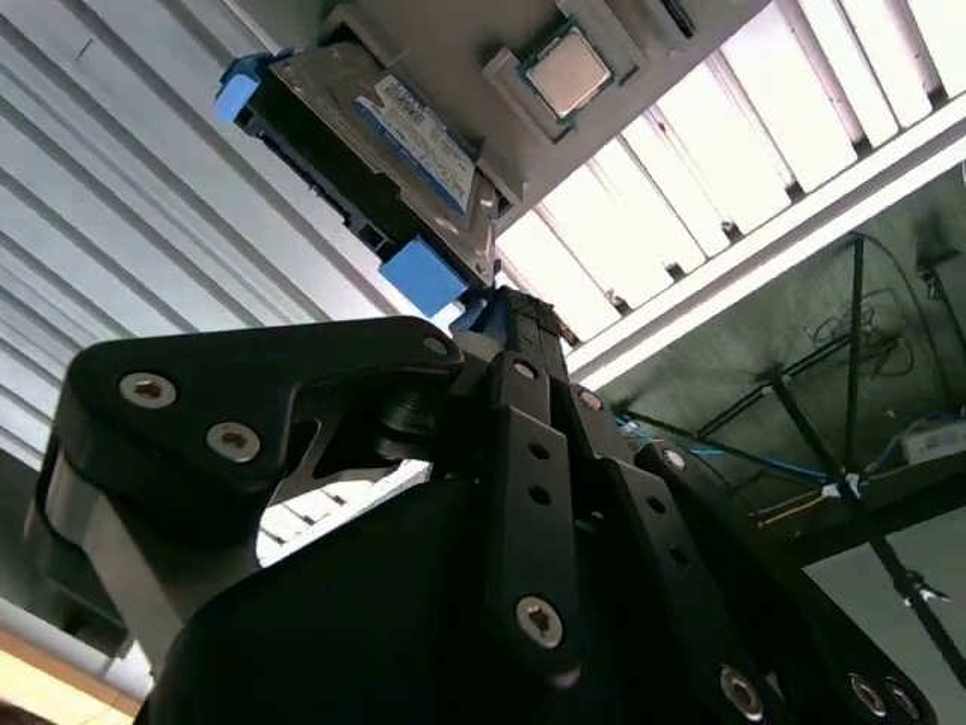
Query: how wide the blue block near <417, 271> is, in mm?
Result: Maybe 25 millimeters.
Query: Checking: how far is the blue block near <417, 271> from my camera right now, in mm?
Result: It's about 210 millimeters away.
